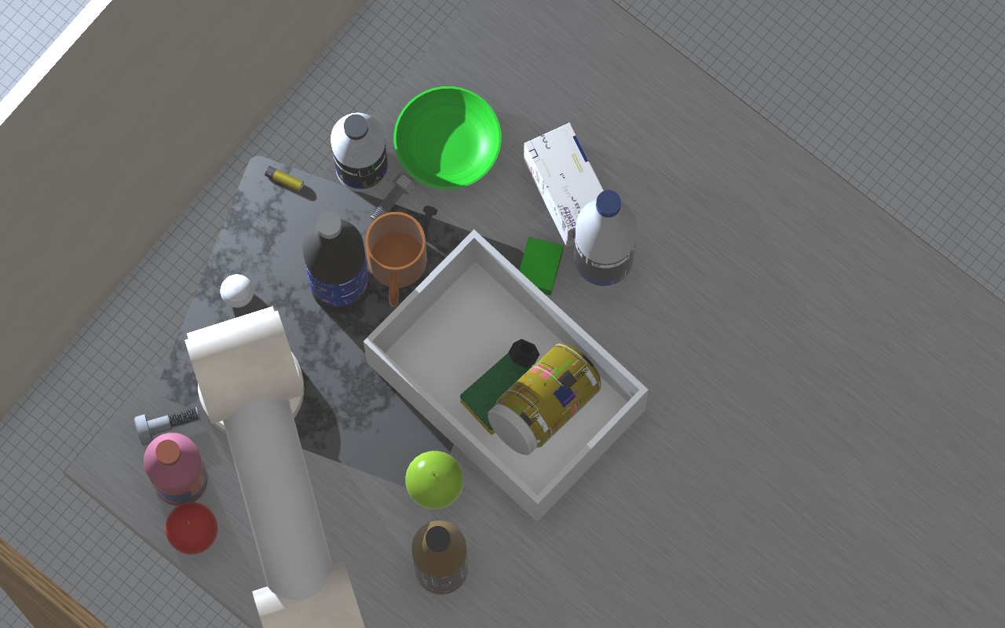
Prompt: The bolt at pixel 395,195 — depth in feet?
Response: approximately 15.4 feet

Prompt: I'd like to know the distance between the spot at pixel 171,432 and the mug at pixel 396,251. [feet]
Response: approximately 1.3 feet

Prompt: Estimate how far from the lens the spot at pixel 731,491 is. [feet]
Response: approximately 15.1 feet

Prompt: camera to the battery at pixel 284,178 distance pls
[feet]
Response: approximately 15.4 feet

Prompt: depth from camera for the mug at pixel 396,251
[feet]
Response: approximately 15.4 feet

